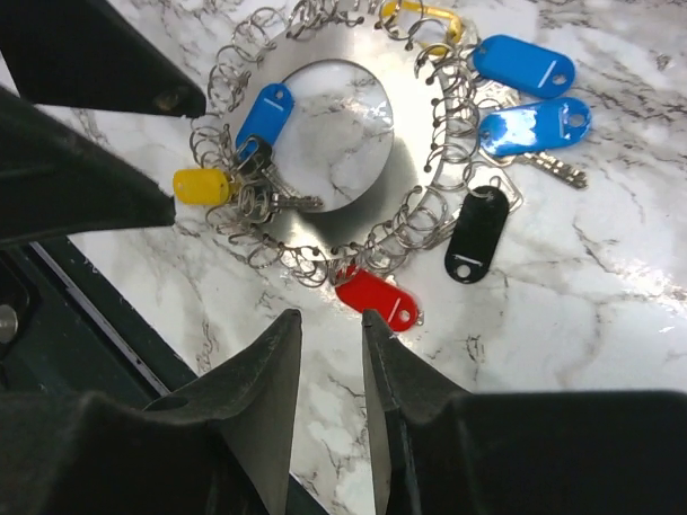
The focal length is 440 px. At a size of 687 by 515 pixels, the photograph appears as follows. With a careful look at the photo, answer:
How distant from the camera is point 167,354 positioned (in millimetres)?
291

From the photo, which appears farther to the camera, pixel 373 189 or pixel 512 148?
pixel 373 189

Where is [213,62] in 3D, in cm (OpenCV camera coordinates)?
(-8.3, -12.5, 28.4)

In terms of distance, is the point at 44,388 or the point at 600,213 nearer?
the point at 600,213

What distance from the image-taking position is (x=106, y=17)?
16.7 centimetres

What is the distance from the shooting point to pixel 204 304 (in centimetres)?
27.9

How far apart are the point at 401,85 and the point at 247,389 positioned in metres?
0.195

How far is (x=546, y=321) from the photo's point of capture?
0.664 feet

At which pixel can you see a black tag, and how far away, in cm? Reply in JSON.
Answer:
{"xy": [475, 236], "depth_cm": 21.3}

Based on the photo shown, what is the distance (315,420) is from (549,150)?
0.606 feet

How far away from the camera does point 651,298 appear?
18.7 cm

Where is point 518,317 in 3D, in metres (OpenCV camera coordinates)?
(0.082, 0.028, 0.207)

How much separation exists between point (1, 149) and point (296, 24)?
0.188 metres

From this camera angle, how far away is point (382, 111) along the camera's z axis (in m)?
0.238

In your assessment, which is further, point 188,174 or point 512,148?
point 188,174

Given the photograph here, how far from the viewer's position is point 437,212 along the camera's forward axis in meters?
0.224

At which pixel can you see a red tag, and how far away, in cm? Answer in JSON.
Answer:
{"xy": [378, 299], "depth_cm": 23.0}

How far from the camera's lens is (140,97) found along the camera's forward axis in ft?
0.623

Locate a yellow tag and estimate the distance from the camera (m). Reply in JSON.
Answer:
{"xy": [201, 186], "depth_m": 0.264}

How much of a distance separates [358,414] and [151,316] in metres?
0.155
